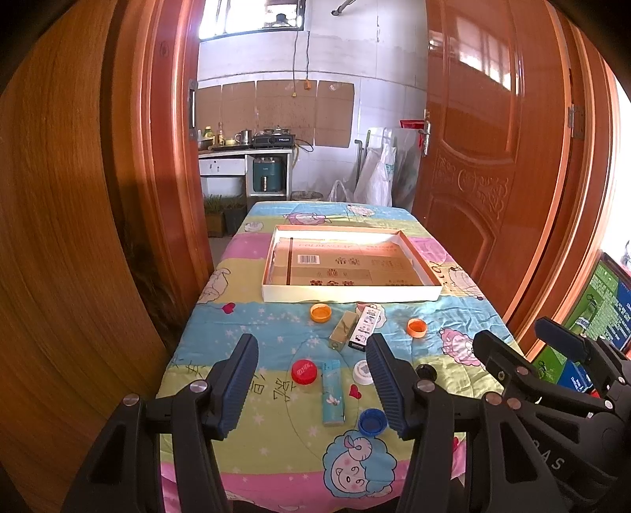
What depth does the camera see the cartoon-print cloth @ <276, 328> at? Answer: about 32.9 centimetres
Quick one: depth of the shallow cardboard tray @ <351, 293>? Answer: about 36.9 centimetres
How much jaw opening does the red cap @ <304, 372> require? Answer: about 3.1 centimetres
From where the camera stands, is the blue cap @ <372, 421> or the white patterned box @ <367, 326> closer? Answer: the blue cap
